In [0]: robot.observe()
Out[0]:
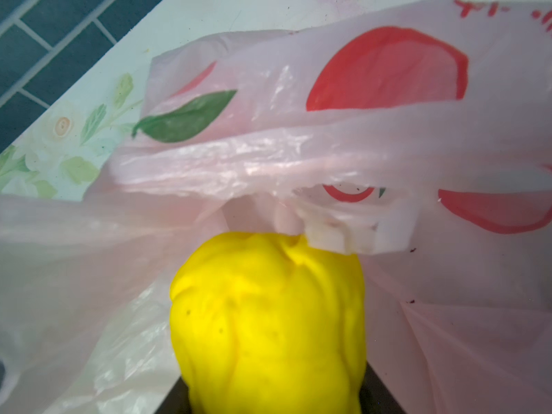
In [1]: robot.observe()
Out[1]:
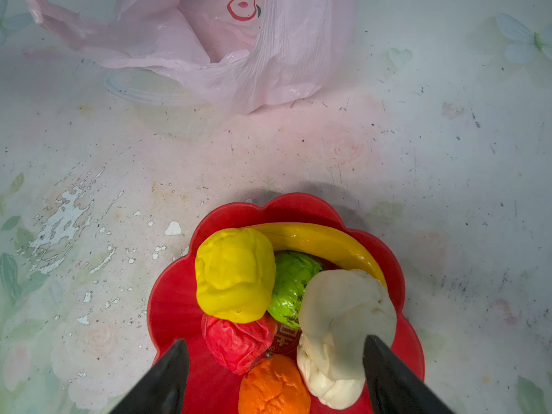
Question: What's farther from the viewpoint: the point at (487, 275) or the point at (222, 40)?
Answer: The point at (222, 40).

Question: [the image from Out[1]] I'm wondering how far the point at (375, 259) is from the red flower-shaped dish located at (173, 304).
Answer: 211 mm.

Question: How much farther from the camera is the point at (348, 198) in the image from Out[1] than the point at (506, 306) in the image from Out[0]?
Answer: 152 mm.

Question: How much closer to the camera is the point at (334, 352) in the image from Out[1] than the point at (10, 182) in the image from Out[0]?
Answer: 114 mm.

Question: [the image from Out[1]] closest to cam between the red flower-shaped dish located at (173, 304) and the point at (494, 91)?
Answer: The red flower-shaped dish located at (173, 304).

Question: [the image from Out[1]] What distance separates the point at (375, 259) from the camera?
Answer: 232 mm.

